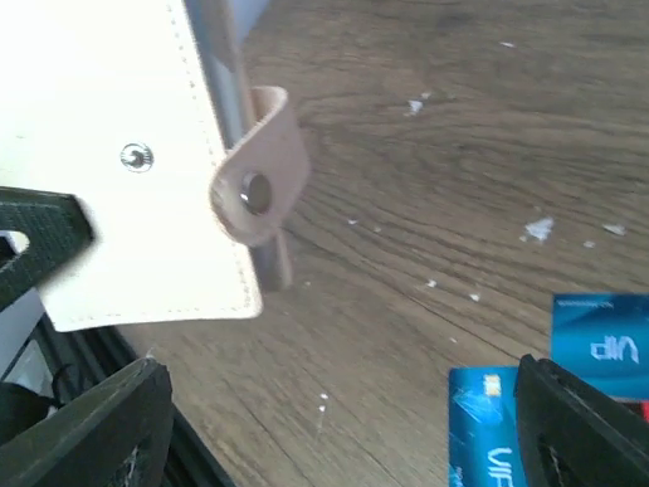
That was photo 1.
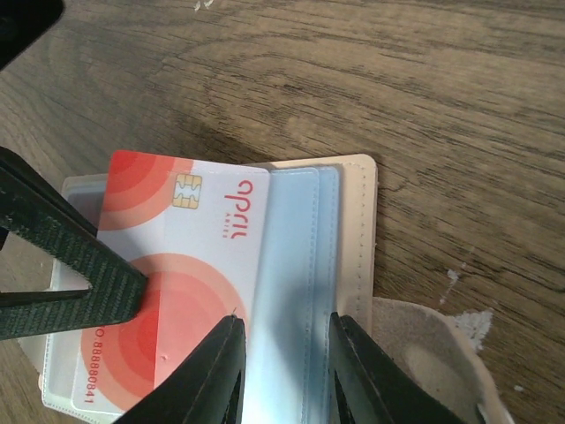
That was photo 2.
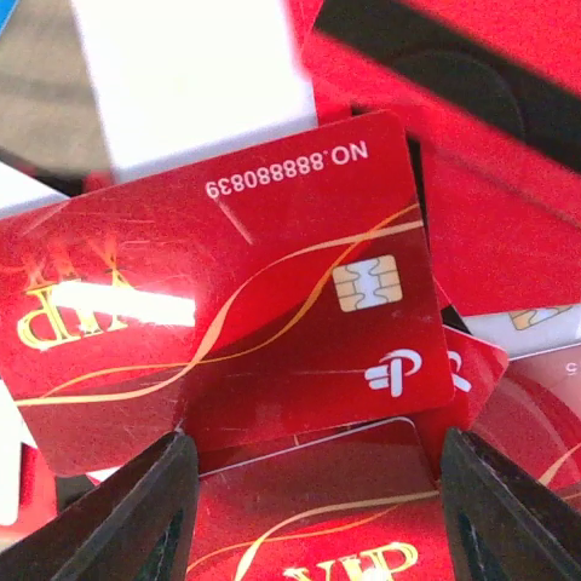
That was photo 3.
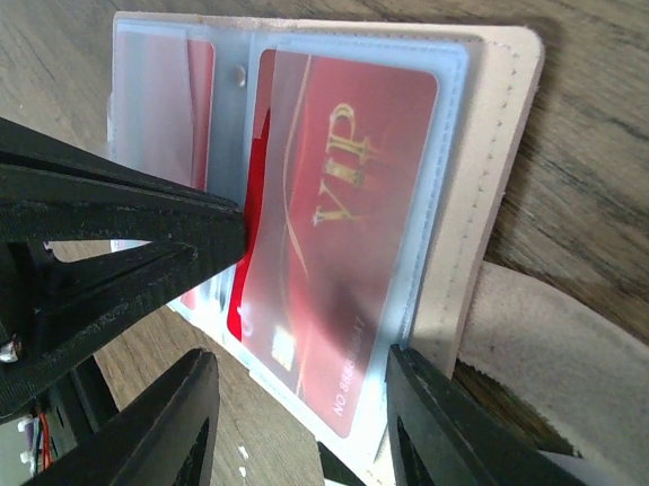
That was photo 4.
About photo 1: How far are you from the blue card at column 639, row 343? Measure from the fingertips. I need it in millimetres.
around 219 mm
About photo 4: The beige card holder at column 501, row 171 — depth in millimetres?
around 76 mm
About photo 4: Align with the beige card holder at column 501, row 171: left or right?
right
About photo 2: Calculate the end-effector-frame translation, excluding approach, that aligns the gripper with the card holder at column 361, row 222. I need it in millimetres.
right 22 mm, up 26 mm
